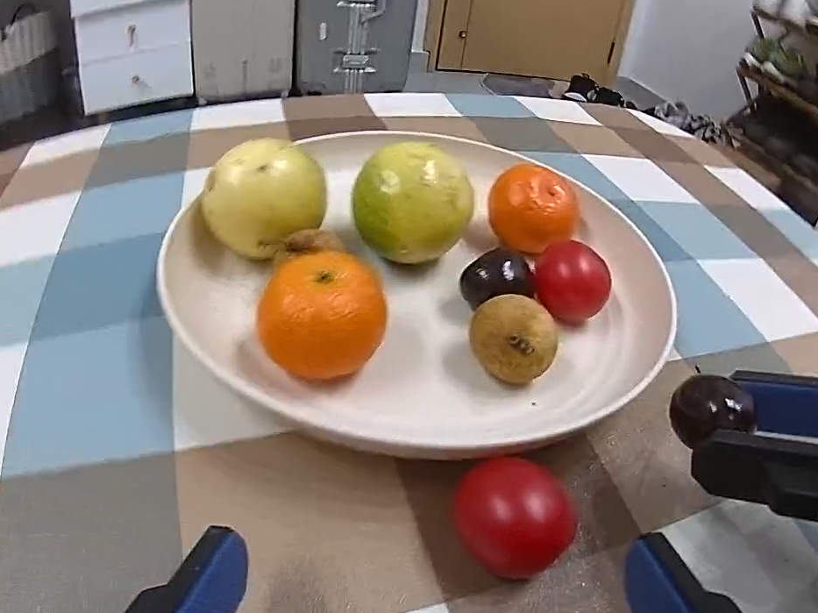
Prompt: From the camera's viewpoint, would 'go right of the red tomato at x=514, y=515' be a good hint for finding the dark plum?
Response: Yes

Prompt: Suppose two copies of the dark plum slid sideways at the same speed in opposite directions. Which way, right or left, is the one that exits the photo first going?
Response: Right

